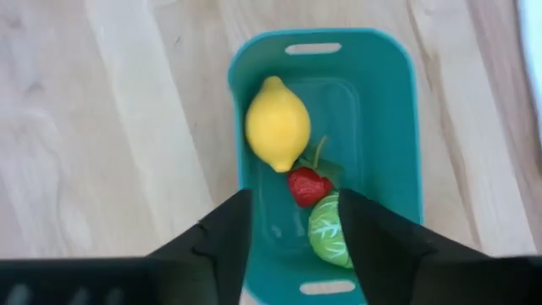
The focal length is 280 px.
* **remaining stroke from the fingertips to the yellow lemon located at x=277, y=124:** 6 centimeters
